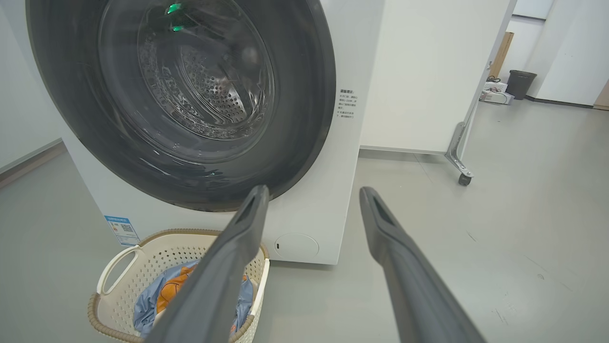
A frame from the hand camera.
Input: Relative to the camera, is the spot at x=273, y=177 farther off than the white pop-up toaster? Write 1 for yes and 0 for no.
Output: I can't find the white pop-up toaster in this picture.
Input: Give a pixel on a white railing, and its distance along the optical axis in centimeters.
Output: No white railing in view, so I can't say.
